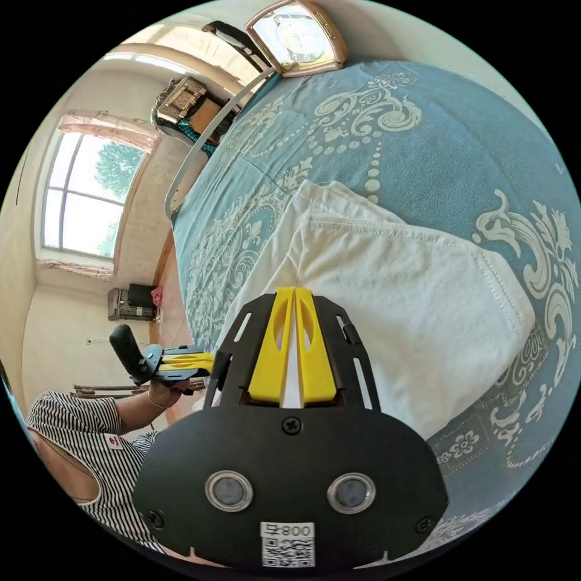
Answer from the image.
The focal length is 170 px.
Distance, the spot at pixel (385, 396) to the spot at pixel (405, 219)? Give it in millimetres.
208
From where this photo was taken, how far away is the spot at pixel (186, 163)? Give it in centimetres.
57
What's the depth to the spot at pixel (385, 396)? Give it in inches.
6
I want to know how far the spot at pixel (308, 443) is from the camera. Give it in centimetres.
4
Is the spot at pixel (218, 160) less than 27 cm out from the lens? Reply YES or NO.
NO.
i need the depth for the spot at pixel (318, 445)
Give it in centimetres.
4
